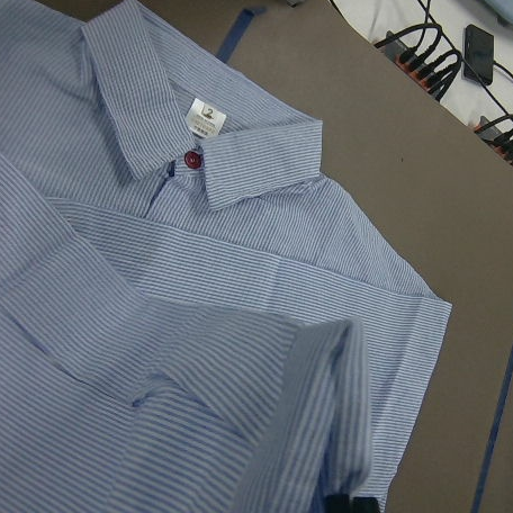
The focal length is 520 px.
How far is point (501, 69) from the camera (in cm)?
73.7
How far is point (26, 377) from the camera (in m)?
0.303
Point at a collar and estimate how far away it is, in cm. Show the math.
Pixel: (207, 142)
Endpoints: (92, 60), (282, 186)
Span in the image = √((282 - 92)² + (186 - 60)²) = 228 px
Actual span ≈ 15.3 cm
Depth = focal length × actual span / span in the image = 520 × 15.3 / 228 = 34.9 cm
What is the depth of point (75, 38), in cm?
33.6
